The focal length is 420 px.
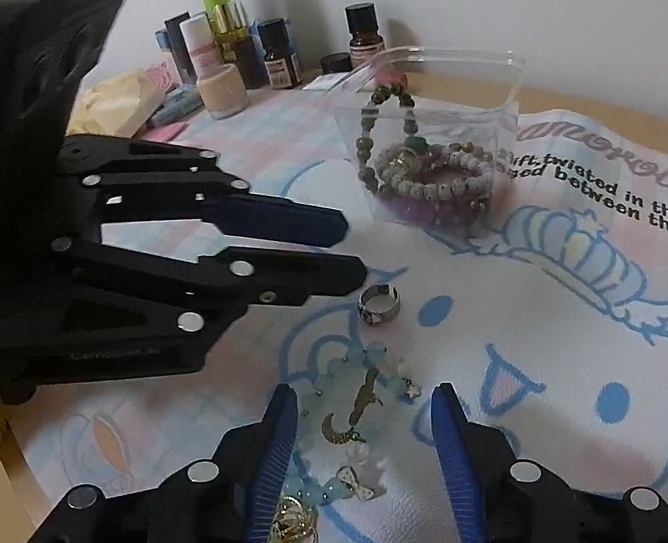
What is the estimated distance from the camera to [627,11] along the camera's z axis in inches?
9.41

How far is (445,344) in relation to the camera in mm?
166

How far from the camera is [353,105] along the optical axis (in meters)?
0.193

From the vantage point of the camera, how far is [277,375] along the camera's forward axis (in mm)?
179

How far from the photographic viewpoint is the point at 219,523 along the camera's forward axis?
0.066m

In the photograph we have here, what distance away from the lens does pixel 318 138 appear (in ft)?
1.053

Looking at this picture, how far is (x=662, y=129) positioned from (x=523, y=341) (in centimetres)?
27.2

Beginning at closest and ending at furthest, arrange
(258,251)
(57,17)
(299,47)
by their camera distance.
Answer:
(57,17), (258,251), (299,47)

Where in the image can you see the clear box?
[432,138]

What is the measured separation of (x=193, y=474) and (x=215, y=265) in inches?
2.72

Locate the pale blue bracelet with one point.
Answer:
[351,428]

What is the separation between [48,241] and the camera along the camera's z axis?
0.111 m

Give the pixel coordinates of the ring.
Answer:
[380,305]

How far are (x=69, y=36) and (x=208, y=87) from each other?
330 mm

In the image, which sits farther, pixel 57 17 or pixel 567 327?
pixel 567 327

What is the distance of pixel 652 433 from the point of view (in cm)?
11.7

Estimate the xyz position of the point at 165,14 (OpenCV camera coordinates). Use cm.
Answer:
(-28.1, -42.1, 54.5)

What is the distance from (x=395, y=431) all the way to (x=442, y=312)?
61 mm

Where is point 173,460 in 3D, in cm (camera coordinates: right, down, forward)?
(-7.1, 8.1, 15.8)

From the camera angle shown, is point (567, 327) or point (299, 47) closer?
point (567, 327)
